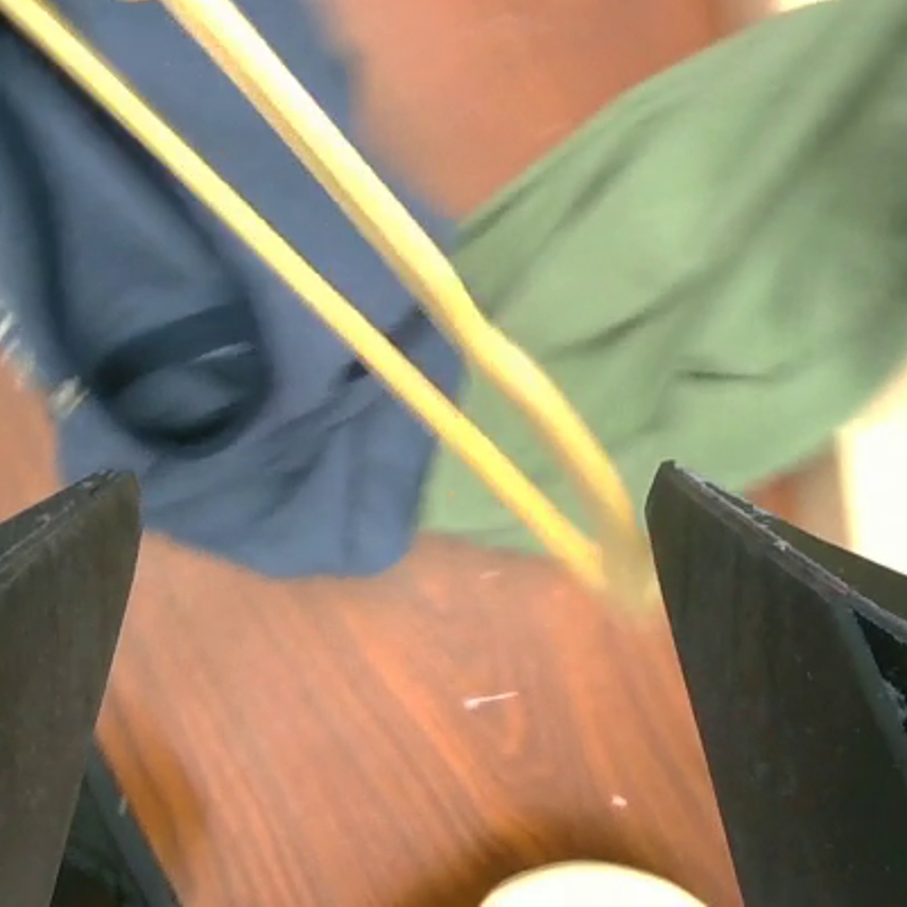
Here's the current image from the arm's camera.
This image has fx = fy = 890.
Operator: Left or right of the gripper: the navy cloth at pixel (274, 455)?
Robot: left
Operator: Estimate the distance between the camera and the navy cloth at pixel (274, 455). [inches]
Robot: 14.9
